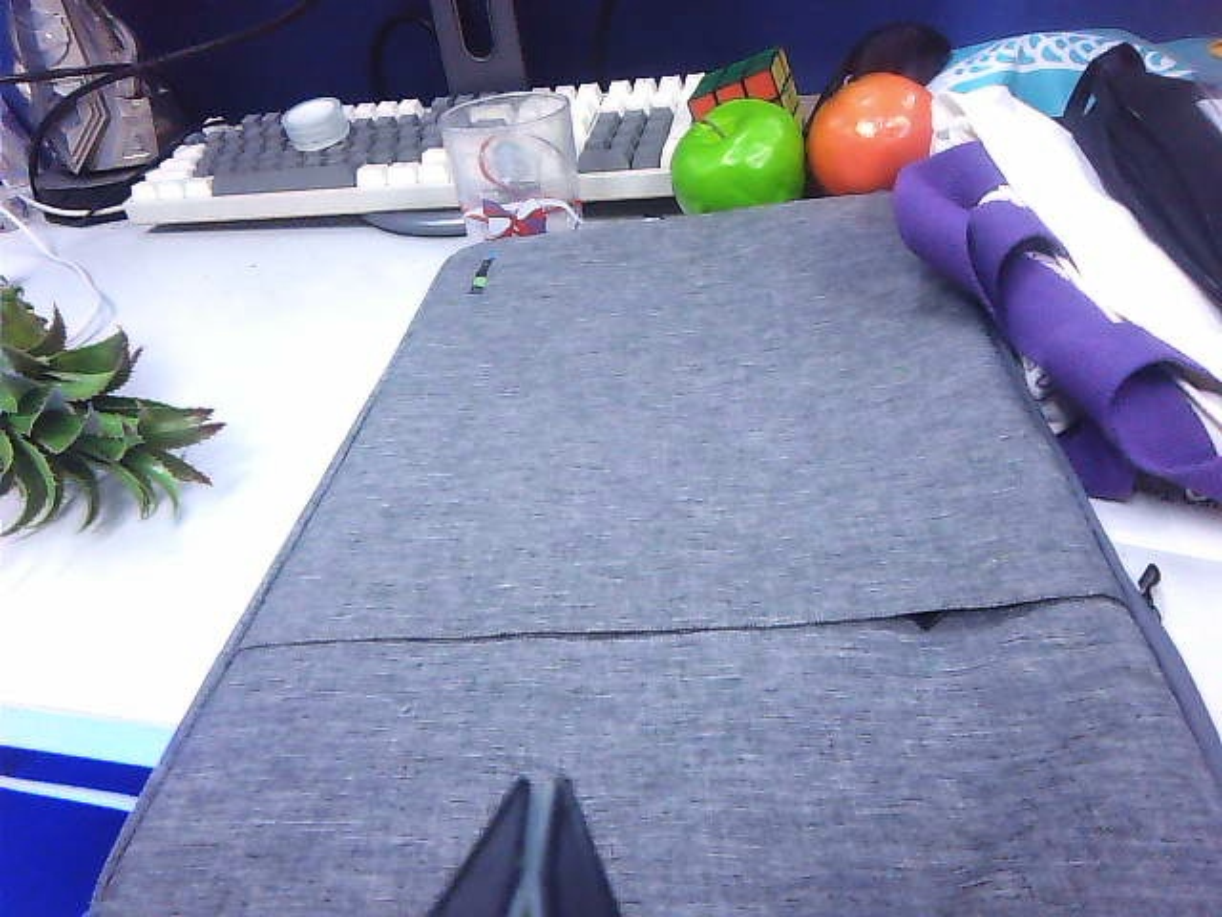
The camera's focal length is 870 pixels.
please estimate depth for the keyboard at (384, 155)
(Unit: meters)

0.658 m

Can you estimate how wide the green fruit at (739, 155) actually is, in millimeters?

80 mm

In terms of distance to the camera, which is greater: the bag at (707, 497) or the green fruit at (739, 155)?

the green fruit

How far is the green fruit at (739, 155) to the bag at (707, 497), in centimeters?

27.2 cm

